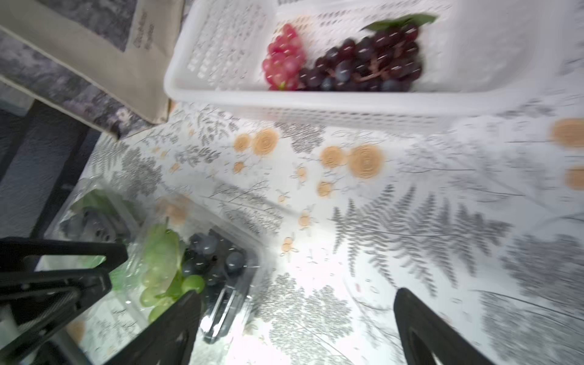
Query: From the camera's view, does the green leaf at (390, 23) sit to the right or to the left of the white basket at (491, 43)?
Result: left
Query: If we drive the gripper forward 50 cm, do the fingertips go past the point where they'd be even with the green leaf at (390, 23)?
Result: yes
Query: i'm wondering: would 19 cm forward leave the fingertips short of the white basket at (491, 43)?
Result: no
